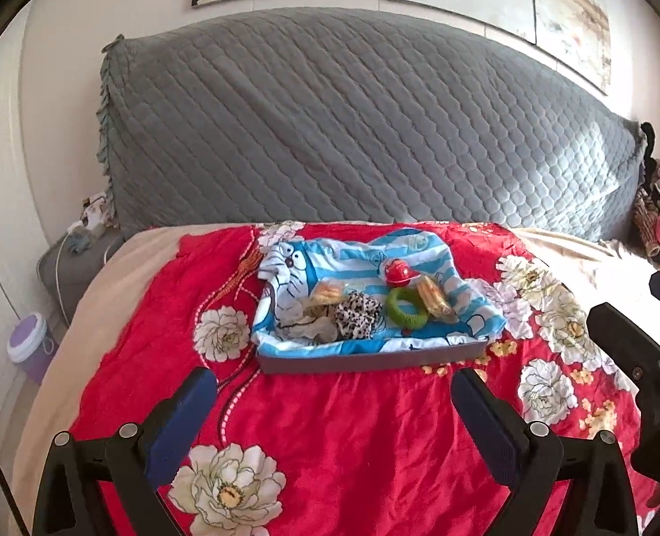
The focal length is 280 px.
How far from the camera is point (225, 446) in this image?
245 mm

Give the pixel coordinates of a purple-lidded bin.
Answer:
(29, 345)

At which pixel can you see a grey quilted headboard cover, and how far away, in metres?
(363, 126), 0.612 metres

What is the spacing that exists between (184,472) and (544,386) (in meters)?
0.45

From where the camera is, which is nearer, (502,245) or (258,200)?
(502,245)

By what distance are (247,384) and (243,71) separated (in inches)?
25.98

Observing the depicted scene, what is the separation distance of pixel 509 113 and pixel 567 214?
1.439 ft

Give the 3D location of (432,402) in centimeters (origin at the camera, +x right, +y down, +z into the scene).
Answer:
(11.9, 15.5, 28.4)

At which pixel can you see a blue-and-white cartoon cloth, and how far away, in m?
(341,254), 0.490 m

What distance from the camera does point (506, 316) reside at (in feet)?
1.26

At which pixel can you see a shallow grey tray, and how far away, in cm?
(373, 364), 32.5 cm

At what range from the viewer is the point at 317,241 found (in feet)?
1.63

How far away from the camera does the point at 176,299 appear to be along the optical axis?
1.335 feet

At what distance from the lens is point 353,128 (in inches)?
24.10

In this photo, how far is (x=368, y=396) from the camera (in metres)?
0.30

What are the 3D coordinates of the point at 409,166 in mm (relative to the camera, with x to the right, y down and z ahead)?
(198, -259, 658)

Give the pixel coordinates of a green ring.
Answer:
[407, 311]

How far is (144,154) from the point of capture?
0.58 m

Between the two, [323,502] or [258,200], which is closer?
[323,502]

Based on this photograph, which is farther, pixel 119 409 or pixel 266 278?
pixel 266 278

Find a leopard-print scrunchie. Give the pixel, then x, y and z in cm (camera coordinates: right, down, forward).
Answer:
(357, 316), at (3.3, 5.9, 33.8)

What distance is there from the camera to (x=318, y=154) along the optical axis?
633 millimetres

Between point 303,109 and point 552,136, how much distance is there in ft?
2.50
